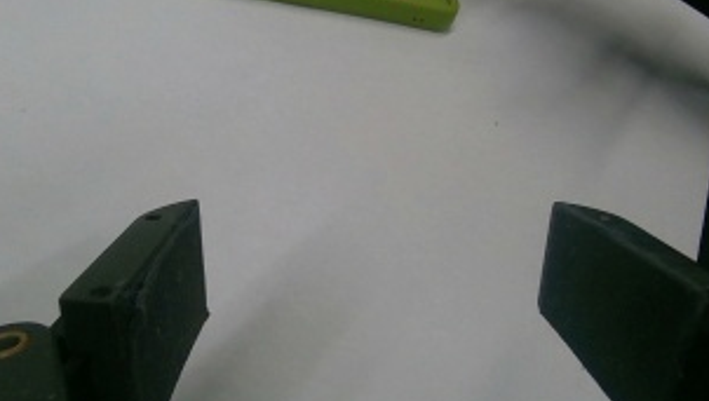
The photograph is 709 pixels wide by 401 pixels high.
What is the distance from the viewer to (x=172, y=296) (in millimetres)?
79

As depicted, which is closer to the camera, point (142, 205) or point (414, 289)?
point (142, 205)

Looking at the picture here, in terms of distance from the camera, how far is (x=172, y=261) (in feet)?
0.260

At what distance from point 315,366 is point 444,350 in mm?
45

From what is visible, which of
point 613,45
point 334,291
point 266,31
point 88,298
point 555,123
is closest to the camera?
point 88,298

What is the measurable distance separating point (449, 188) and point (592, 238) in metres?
0.124

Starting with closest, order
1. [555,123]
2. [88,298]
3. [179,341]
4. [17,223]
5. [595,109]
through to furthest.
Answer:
[88,298] < [179,341] < [17,223] < [555,123] < [595,109]

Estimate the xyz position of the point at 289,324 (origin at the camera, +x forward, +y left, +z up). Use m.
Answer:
(0.149, 0.019, -0.037)

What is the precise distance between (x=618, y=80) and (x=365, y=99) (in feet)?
0.666

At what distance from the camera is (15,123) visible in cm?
15.5

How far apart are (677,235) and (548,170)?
0.241 feet

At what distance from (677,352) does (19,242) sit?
149 mm

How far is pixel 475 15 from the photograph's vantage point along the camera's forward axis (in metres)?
0.327

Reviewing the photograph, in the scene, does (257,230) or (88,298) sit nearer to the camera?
(88,298)

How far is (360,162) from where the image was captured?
0.204 meters

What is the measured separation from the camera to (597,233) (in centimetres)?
9.1

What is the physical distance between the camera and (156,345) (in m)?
0.072

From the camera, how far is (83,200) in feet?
0.484

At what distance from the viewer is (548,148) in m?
0.263

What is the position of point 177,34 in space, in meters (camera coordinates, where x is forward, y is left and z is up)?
(0.211, 0.074, 0.069)

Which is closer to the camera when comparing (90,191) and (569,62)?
(90,191)

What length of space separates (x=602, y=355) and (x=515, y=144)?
17.7 centimetres

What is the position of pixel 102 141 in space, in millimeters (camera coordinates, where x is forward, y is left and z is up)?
(163, 83, 19)
